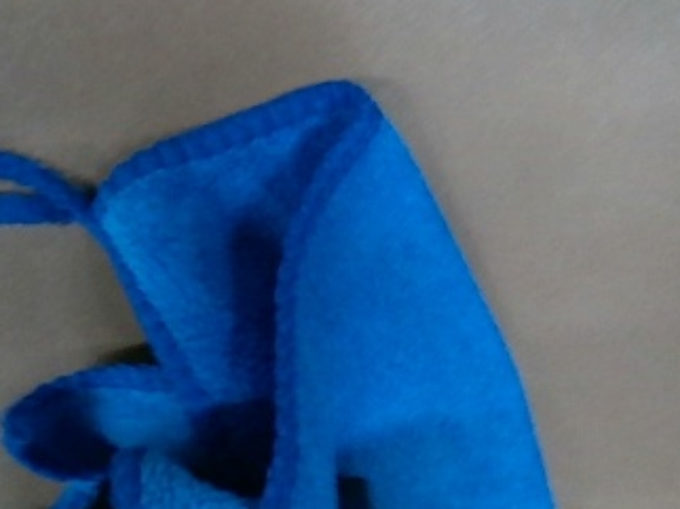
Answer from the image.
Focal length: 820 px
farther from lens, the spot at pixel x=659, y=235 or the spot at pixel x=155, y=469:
The spot at pixel x=659, y=235
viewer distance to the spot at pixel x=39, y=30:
13.9cm
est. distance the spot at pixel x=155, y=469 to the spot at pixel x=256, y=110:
6.3cm
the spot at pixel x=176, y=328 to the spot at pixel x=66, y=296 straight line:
3.1cm
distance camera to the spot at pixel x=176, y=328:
13.9cm
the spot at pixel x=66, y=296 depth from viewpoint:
15.7cm
